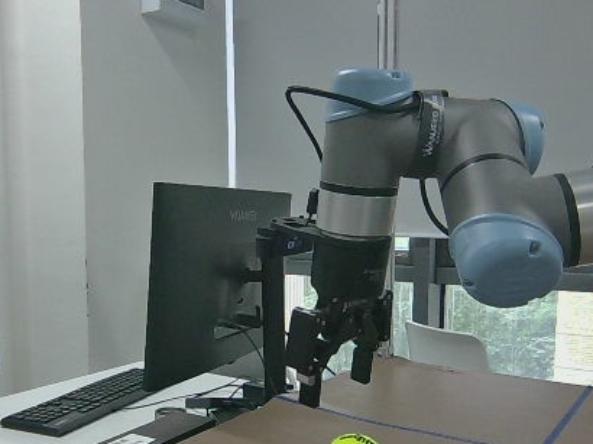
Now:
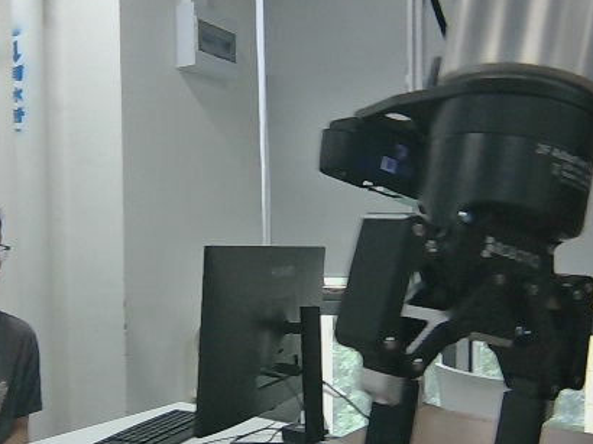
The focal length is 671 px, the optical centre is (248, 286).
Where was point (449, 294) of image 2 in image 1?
moved
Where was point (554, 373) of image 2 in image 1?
moved
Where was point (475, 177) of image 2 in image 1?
moved
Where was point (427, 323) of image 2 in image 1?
moved
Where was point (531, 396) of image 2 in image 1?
moved
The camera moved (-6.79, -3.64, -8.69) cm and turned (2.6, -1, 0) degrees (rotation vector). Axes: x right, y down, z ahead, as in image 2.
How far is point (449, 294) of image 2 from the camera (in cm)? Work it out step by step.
In image 1: it moved, so can't triangulate
Depth by eye ≈ 29.6 cm
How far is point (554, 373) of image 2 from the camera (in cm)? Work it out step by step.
In image 1: it moved, so can't triangulate
Depth by eye ≈ 31.8 cm
